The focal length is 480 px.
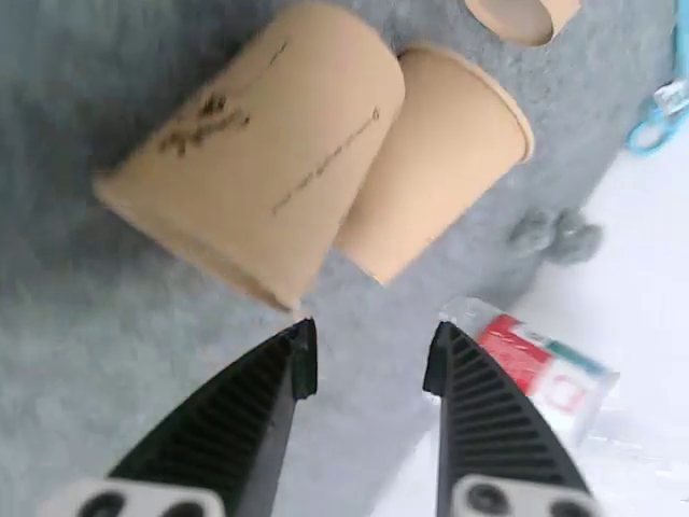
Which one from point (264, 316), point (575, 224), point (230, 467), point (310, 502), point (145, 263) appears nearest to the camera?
point (230, 467)

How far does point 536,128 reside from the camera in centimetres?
36.6

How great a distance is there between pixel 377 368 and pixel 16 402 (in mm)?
232

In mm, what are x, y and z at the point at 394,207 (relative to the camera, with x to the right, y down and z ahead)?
(17, -22, 203)

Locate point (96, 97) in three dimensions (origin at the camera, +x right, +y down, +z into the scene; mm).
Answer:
(-78, -49, 147)

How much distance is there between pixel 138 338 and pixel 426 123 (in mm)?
147

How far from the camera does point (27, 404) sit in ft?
0.575

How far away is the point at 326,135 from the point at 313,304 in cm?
13.9

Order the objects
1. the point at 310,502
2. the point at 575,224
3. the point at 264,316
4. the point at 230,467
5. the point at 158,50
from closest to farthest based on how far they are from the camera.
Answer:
the point at 230,467, the point at 158,50, the point at 264,316, the point at 310,502, the point at 575,224

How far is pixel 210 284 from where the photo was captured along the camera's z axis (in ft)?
0.689

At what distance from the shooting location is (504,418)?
0.313ft

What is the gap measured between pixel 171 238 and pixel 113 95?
2.06 inches

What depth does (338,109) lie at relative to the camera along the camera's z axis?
0.146 metres

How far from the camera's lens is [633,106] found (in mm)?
510

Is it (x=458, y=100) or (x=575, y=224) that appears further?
(x=575, y=224)

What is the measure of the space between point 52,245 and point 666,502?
576 millimetres

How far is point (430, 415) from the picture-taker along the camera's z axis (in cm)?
47.9

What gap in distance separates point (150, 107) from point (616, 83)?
0.433m

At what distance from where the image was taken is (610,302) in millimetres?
564

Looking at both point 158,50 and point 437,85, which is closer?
point 158,50

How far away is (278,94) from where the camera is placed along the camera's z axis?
14.0 centimetres

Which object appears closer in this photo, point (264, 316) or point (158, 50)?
point (158, 50)

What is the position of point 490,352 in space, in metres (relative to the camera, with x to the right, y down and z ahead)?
(0.099, 0.069, 0.357)
